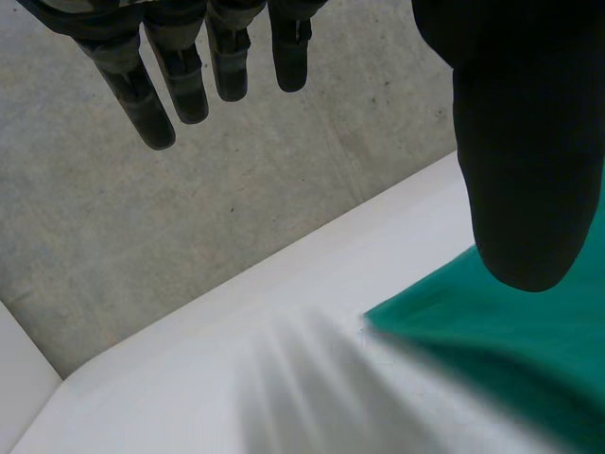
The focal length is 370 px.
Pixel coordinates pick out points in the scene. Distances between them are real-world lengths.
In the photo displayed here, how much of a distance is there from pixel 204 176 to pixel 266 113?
14.4 centimetres

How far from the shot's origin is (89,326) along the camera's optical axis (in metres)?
0.584

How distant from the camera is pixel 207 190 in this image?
0.603 m

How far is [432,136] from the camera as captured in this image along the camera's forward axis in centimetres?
69.1

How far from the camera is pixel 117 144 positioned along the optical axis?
1.842 feet

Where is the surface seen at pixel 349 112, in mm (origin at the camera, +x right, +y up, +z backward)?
(80, 206, -646)

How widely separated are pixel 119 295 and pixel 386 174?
0.498 m

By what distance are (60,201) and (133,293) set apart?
0.579 ft

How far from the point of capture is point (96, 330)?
587 millimetres

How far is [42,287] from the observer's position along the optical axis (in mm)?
560

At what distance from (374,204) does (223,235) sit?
26.0 centimetres

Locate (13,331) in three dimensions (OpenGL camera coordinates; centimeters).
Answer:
(-42.0, -14.7, -53.3)

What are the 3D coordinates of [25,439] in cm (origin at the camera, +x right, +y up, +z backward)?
(-32.3, -24.3, -42.9)

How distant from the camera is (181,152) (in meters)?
0.586

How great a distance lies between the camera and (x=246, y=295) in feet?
1.762

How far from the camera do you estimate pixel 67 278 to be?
56.8 cm

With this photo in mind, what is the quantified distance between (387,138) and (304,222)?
21.4cm

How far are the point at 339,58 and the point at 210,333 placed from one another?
0.488 metres
